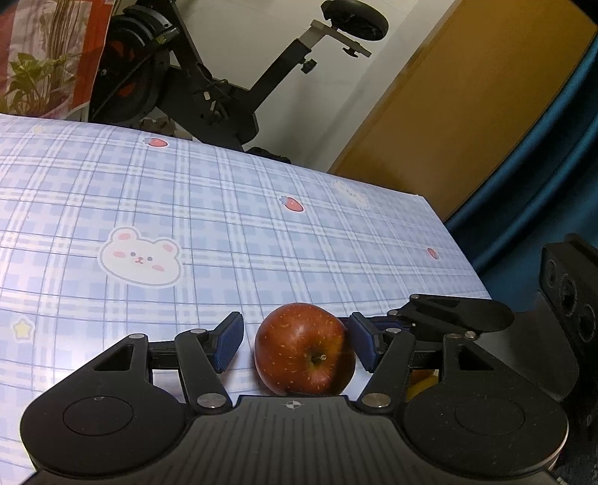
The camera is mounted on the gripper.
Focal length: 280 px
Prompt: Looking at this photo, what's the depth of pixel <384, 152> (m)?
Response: approx. 0.510 m

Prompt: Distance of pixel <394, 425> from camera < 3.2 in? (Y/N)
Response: Y

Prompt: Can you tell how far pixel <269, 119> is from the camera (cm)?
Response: approx. 101.6 cm

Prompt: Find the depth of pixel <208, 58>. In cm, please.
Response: approx. 81.3 cm

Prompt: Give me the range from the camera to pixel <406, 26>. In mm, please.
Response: approx. 712 mm

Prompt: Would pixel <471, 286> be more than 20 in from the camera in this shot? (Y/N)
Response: N

